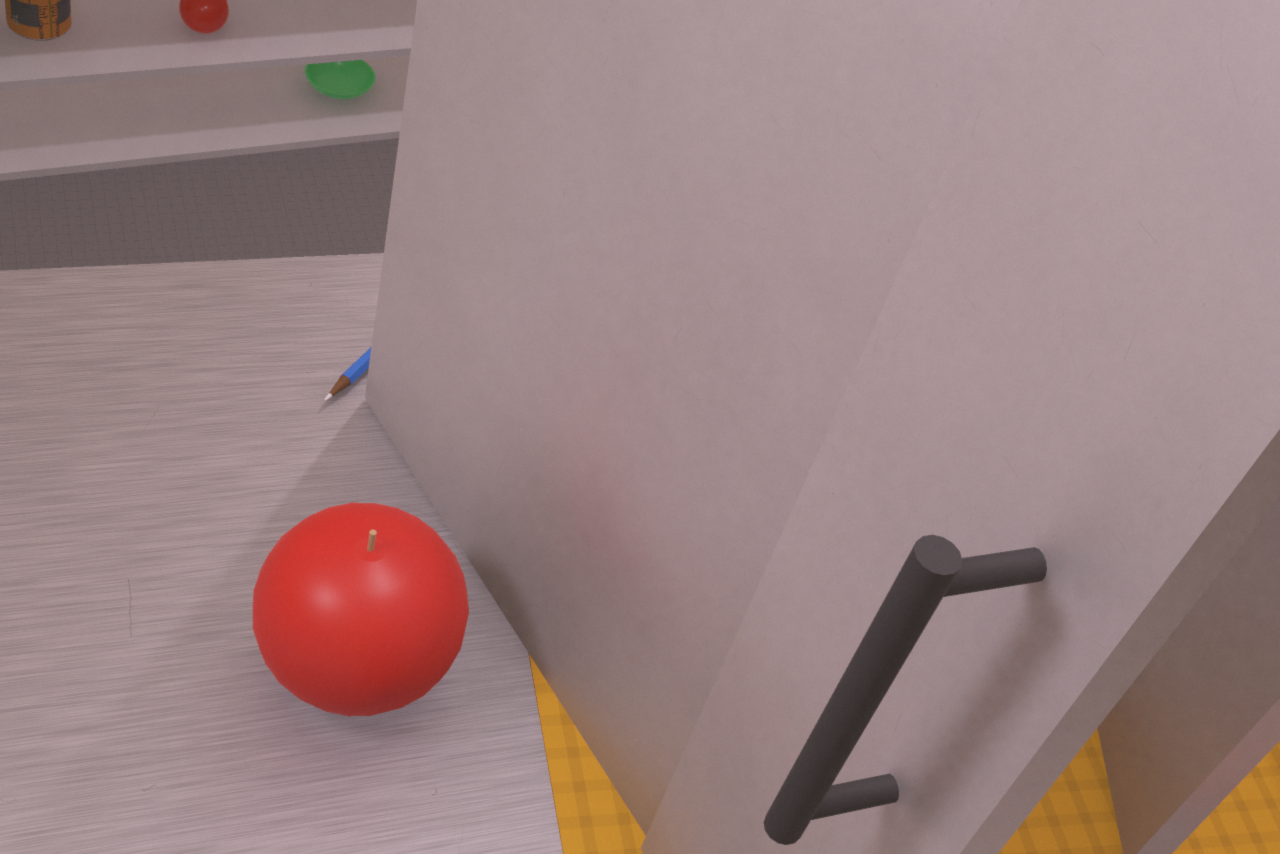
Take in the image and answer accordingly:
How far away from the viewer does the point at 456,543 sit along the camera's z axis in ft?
2.347

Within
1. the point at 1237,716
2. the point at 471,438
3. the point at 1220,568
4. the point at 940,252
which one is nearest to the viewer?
the point at 1220,568

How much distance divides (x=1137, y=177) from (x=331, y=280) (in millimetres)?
552

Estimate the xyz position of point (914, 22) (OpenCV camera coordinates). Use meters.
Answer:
(0.066, -0.098, 0.387)

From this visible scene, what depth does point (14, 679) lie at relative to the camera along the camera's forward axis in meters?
0.625

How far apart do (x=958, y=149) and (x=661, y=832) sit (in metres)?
0.323

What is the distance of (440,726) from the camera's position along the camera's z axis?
2.137ft

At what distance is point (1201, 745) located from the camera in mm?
627

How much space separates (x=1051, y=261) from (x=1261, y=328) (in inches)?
2.50

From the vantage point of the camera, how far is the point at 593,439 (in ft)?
1.909

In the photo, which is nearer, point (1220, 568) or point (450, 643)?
point (1220, 568)

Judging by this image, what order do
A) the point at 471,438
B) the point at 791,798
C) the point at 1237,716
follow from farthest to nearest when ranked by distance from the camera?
the point at 471,438 → the point at 1237,716 → the point at 791,798

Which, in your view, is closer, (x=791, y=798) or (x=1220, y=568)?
(x=1220, y=568)

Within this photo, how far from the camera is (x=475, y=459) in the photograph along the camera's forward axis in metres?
0.673

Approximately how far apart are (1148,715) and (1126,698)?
0.022 m

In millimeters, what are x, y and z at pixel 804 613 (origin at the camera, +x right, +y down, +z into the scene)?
(49, 55, 477)

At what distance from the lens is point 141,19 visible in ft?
6.563

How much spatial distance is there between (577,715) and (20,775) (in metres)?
0.214

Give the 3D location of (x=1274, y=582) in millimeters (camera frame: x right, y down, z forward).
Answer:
(235, 58, 595)

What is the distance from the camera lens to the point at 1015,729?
0.380m

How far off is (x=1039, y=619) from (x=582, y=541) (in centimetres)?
27.0

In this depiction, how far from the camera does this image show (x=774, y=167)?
17.67 inches

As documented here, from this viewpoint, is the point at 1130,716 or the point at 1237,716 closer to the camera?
the point at 1237,716
